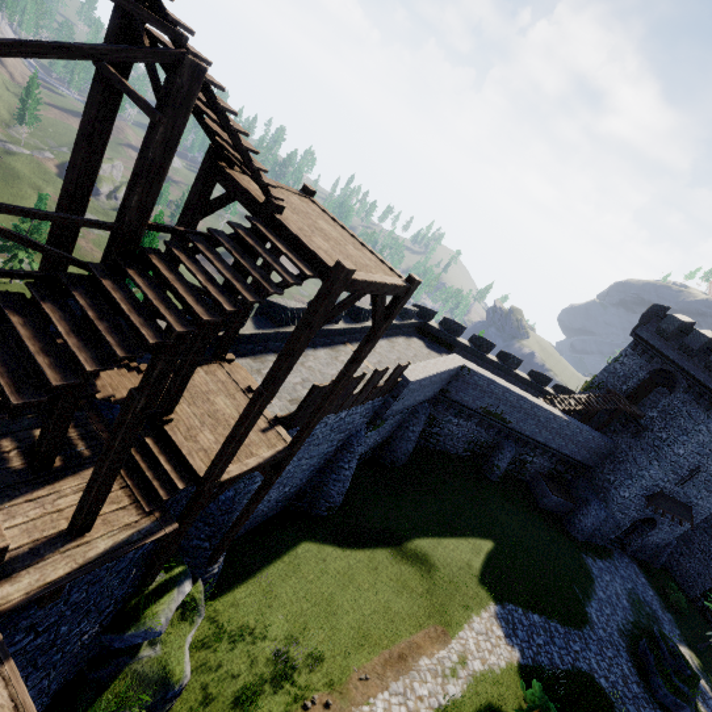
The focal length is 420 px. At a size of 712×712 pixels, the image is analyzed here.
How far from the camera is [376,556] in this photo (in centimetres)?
2156

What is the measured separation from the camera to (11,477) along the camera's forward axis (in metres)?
8.27

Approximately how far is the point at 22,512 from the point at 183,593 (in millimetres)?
6257

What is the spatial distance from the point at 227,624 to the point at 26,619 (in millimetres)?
8046

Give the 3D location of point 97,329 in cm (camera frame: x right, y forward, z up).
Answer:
(-338, 566, 35)

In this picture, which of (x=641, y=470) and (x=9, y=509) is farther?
(x=641, y=470)

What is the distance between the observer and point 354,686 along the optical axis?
14.6 metres

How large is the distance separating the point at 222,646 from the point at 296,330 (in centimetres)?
1239

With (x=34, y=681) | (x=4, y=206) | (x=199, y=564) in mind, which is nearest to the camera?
(x=4, y=206)

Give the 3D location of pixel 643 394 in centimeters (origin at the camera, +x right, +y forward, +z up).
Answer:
(2349, 3343, -317)

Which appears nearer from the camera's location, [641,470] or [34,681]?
[34,681]

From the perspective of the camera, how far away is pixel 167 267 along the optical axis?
6.65 m

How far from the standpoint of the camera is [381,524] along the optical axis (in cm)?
2346

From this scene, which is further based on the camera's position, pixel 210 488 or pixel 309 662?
pixel 309 662

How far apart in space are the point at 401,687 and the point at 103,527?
41.8 feet

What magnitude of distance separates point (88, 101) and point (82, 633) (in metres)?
10.9

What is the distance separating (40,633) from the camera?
8423 millimetres

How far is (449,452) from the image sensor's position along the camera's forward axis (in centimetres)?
3146

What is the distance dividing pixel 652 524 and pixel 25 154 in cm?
10321

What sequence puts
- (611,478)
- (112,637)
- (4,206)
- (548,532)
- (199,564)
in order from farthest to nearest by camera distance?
(611,478) > (548,532) > (199,564) > (112,637) > (4,206)

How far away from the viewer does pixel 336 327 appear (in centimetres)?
1979

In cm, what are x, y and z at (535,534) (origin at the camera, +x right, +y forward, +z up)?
(1251, 2869, -1238)

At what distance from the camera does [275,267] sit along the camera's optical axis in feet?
23.1
